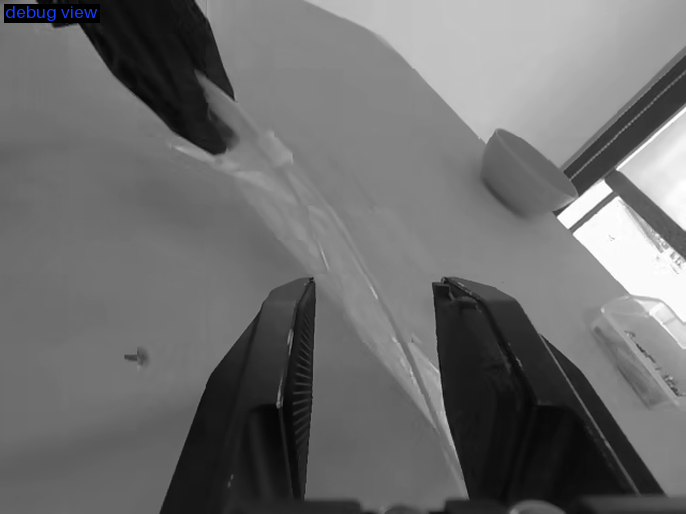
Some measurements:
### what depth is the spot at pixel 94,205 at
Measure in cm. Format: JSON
{"value_cm": 18.0}

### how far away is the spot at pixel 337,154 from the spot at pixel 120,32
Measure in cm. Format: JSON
{"value_cm": 25.0}

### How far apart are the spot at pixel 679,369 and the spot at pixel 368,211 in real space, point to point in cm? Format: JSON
{"value_cm": 36.9}

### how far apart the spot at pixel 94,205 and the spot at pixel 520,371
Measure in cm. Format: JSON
{"value_cm": 18.1}

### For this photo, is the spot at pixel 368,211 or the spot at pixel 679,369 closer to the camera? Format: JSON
{"value": "spot at pixel 368,211"}

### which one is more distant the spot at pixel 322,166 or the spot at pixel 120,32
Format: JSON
{"value": "spot at pixel 322,166"}

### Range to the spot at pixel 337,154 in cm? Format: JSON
{"value_cm": 37.2}

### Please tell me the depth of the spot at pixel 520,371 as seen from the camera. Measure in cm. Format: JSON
{"value_cm": 6.2}

